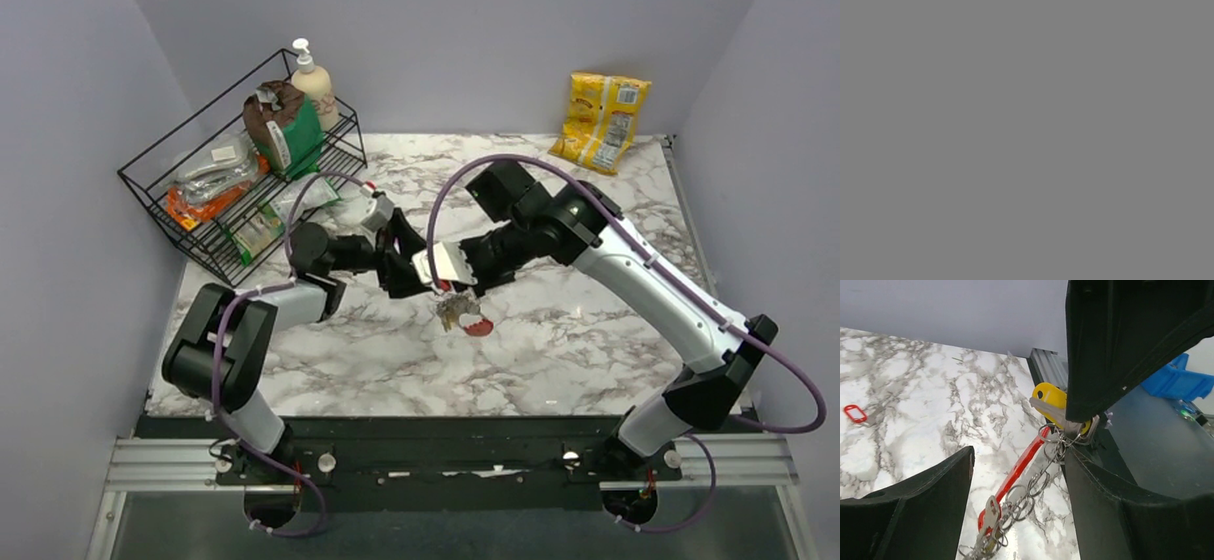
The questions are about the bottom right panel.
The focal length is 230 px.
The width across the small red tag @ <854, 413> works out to 1.0 inches.
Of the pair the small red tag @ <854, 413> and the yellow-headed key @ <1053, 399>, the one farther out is the small red tag.
